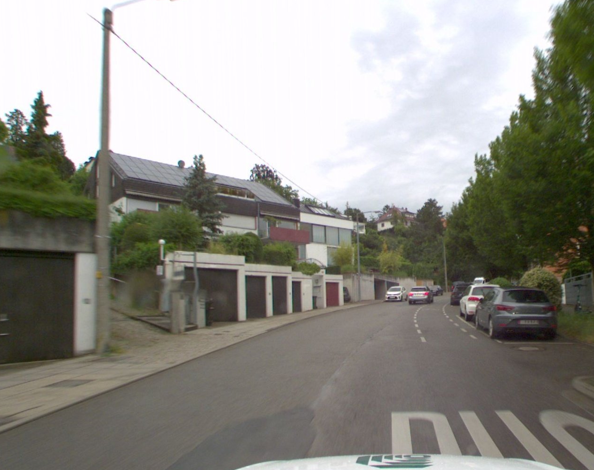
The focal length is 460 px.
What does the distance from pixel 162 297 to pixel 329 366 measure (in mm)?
10775

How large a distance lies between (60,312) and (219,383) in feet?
18.0

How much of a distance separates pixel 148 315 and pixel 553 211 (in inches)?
580

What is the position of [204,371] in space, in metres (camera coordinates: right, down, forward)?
(-1.60, 2.46, 8.57)

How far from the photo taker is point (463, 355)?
900cm

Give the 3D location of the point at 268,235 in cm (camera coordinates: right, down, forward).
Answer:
(-227, 15, 4410)

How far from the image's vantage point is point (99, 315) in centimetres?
1114

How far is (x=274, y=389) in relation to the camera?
6807 millimetres

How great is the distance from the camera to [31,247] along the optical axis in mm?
10993

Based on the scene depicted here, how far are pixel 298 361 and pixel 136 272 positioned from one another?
14022 millimetres

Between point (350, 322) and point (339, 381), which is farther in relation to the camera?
point (350, 322)

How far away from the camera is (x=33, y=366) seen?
10.3 meters

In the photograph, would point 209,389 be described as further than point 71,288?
No

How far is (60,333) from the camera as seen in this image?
1110 centimetres

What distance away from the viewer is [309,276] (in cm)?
3228

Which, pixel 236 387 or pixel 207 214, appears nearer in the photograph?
pixel 236 387

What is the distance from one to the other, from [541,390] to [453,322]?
11.4 metres

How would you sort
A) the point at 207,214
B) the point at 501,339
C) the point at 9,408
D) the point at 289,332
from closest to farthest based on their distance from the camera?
the point at 9,408 → the point at 501,339 → the point at 289,332 → the point at 207,214

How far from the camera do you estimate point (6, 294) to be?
10.8 m

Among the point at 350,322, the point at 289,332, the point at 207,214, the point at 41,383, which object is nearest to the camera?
the point at 41,383

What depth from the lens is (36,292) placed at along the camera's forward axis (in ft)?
36.4

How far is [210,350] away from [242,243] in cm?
1455

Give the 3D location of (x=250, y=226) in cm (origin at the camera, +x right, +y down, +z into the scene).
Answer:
(-378, -69, 4327)
